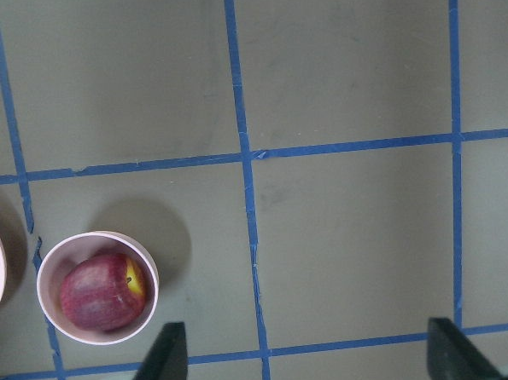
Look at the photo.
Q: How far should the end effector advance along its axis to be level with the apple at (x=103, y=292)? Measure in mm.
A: Roughly 214 millimetres.
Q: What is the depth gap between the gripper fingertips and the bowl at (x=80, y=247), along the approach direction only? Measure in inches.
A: Approximately 10.2 inches.
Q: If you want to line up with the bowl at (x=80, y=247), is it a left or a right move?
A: I'm going with left.
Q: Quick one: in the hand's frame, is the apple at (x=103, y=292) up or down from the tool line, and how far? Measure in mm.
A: Shift 67 millimetres down.
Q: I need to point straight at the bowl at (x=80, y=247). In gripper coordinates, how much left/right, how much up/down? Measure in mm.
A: The gripper should go 222 millimetres left and 34 millimetres down.
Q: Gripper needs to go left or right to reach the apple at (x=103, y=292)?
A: From what I can see, left.
